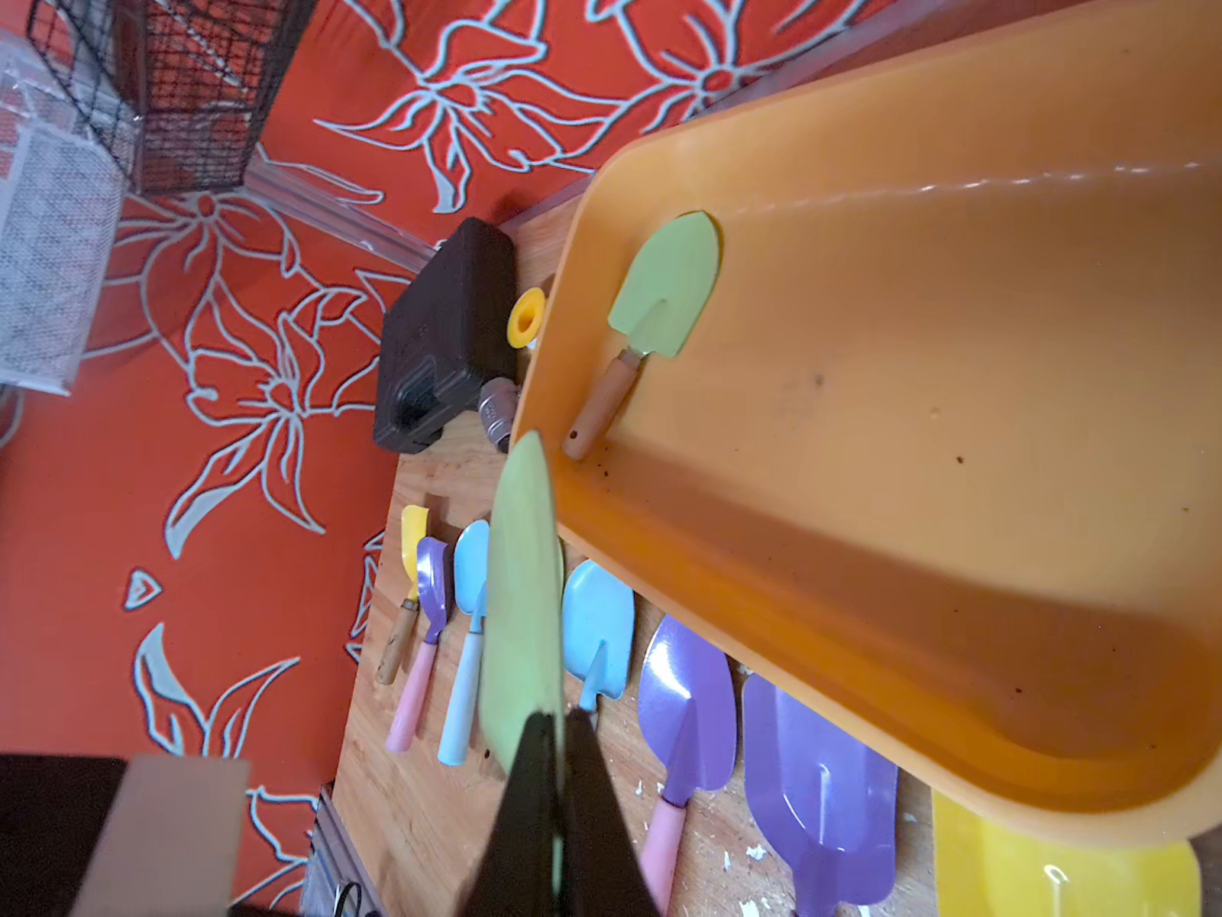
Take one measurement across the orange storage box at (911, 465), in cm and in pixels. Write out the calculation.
Actual span: about 27.0 cm
Endpoints: (911, 53), (911, 772)
Span in pixels = 772 - 53 = 719 px
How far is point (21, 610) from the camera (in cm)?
53.7
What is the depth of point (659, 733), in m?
0.324
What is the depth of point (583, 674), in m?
0.378
